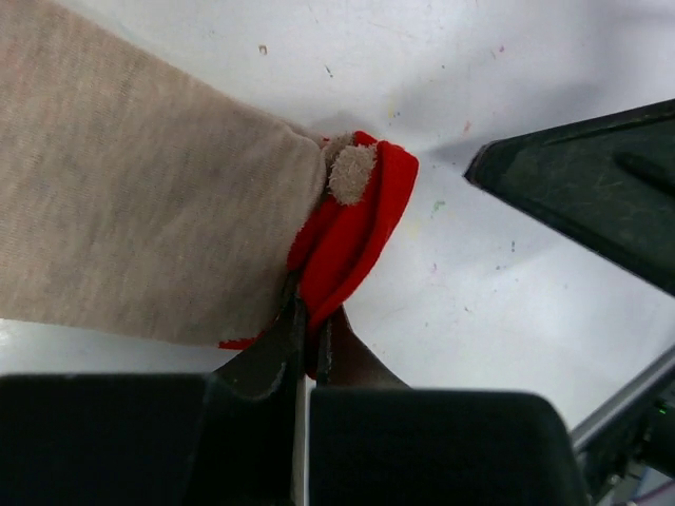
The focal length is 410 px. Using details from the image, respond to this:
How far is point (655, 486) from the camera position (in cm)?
40.8

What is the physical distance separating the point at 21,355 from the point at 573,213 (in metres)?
0.159

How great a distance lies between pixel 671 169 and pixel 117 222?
0.146 metres

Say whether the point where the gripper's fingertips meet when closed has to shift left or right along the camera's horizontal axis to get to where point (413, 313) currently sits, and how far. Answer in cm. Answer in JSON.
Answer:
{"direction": "right", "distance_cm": 4.4}

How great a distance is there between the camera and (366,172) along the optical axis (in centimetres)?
13.2

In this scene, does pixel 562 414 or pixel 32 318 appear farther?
pixel 562 414

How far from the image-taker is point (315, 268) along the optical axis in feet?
0.443

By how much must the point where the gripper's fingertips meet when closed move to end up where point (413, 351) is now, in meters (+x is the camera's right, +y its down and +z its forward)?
(0.045, 0.030, 0.057)

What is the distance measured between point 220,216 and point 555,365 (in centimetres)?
27.2

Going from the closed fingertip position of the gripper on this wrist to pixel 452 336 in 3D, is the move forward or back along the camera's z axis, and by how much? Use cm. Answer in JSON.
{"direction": "forward", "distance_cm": 7.1}

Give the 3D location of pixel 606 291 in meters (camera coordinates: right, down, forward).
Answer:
(0.210, 0.028, 0.316)

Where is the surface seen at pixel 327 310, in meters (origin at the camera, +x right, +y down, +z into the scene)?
(-0.003, 0.016, 0.123)

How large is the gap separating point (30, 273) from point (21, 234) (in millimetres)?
10

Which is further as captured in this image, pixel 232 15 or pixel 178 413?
pixel 232 15

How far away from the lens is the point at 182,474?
1.20 inches

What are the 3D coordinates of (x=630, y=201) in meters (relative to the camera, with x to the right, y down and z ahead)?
(0.079, -0.014, 0.109)

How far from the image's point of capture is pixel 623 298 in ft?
1.106

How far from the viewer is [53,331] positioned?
0.386 ft

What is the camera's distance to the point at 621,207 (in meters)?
0.110

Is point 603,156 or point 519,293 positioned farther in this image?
point 519,293

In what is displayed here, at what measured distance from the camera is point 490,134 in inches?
8.00

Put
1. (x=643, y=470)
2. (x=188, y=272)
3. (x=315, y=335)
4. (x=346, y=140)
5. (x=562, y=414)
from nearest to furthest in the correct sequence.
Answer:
(x=315, y=335)
(x=188, y=272)
(x=346, y=140)
(x=562, y=414)
(x=643, y=470)

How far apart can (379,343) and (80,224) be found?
13.1 centimetres

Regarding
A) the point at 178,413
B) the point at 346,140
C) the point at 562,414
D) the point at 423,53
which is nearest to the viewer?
the point at 178,413

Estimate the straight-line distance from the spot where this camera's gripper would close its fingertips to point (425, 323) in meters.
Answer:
0.078

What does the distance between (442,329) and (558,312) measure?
0.117 m

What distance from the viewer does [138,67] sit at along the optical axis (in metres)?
0.108
